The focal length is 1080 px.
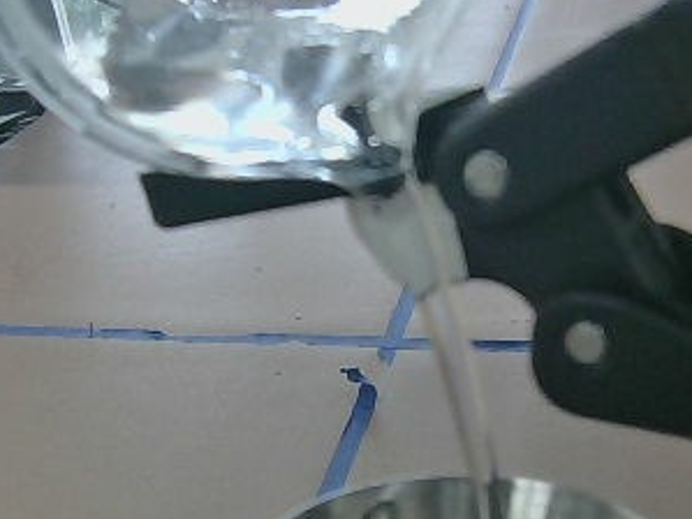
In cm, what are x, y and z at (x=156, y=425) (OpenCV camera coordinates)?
(-9.3, 8.1, 52.7)

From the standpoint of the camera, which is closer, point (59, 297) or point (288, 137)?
point (288, 137)

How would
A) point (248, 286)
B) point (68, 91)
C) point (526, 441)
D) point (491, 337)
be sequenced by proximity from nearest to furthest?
point (68, 91) < point (526, 441) < point (491, 337) < point (248, 286)

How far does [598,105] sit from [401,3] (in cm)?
2.4

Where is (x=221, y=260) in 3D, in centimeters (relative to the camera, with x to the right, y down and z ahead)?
(-7.9, 0.1, 68.6)

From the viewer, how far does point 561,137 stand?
106mm

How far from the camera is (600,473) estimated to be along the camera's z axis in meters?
0.454

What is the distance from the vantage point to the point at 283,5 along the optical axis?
0.112 m

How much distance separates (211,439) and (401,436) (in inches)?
3.60

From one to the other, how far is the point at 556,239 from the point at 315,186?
0.089ft

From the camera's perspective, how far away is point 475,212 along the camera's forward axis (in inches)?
4.45

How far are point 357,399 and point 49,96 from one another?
16.72 inches

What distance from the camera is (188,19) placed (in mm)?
112

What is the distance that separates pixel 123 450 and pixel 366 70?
0.427 m

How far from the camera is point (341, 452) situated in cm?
48.9

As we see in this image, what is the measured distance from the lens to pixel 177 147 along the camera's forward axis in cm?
11.2

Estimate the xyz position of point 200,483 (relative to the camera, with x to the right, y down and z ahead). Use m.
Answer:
(-0.066, 0.101, 0.480)

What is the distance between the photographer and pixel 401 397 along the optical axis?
525 mm

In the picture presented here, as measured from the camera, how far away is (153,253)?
27.84 inches

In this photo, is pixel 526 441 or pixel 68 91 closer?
pixel 68 91

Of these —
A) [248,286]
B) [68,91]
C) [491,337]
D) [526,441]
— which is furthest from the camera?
[248,286]

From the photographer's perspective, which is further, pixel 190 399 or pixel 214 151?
pixel 190 399
